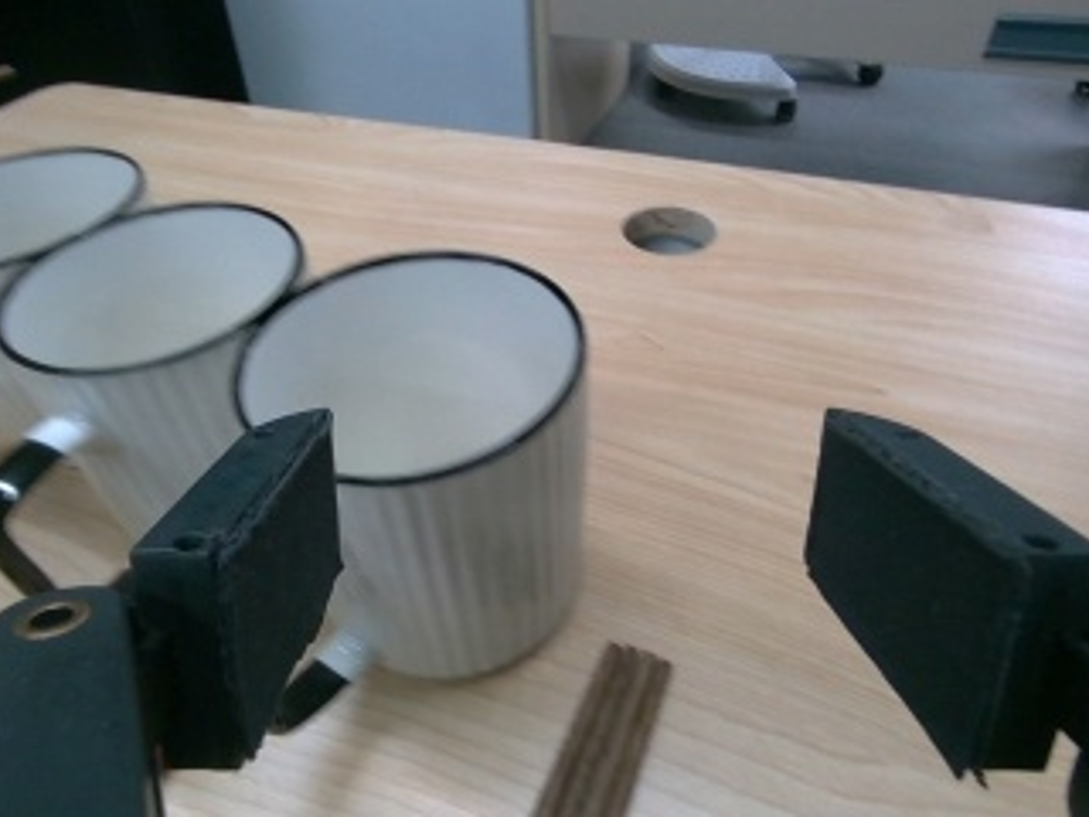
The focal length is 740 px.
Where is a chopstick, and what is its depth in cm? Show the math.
Position in the image: (610, 730)
Opposite edges: (572, 726), (642, 753)
Size in the image = sqrt((642 - 572)^2 + (753 - 726)^2) = 75 px
Real size ≈ 2.0 cm
Distance from the camera = focal length * real size / size in the image = 740 * 2.0 / 75 = 19.7 cm
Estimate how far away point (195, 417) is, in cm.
19.6
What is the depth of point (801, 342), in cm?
32.5
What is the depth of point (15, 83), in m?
1.36
